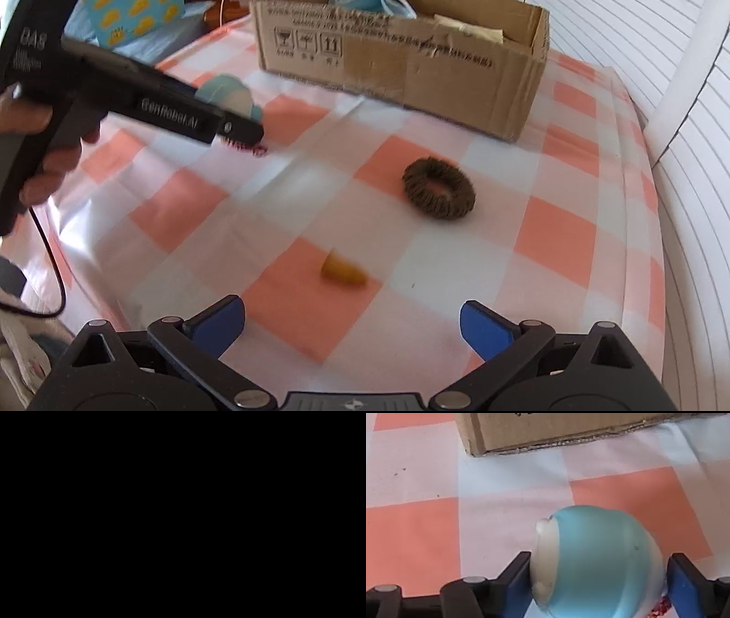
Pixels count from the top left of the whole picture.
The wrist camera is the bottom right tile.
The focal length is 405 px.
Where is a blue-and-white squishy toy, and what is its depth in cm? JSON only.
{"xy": [594, 578], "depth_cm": 12.2}
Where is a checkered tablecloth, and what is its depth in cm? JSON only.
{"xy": [401, 492], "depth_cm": 18.9}
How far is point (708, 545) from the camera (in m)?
0.180
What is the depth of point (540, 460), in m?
0.210
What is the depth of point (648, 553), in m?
0.129
